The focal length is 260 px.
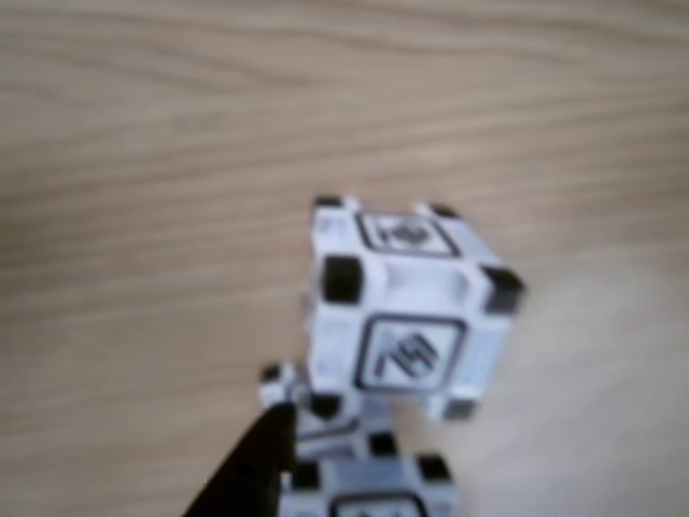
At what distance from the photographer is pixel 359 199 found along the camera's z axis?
0.118m

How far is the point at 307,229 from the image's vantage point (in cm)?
12.1
